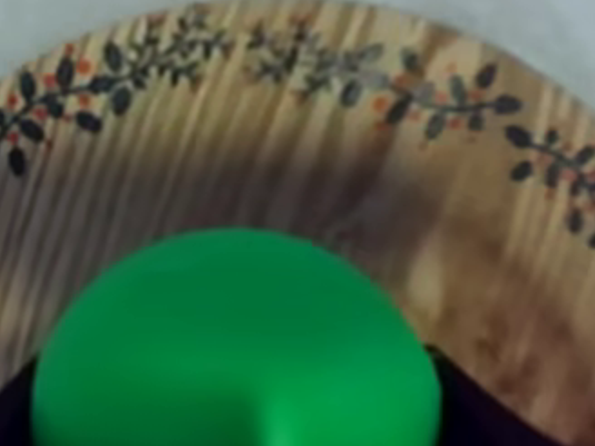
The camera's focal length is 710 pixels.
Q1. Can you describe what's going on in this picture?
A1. A smooth, rounded green object fills the lower part of a slightly blurry close-up. Behind it is a round, wood-grained board or plate decorated with dark leafy sprigs and small reddish berries, resting on a pale surface.

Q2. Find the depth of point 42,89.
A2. roughly 194 mm

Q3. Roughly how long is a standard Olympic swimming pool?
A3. 50 metres

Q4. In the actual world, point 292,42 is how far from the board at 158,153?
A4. roughly 51 mm

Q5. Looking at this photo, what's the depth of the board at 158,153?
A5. roughly 203 mm

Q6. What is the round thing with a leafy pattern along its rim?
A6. It looks like a round wooden board or plate with a wood-grain surface.

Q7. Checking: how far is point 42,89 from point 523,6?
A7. roughly 156 mm

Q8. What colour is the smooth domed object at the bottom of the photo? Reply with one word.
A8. Green

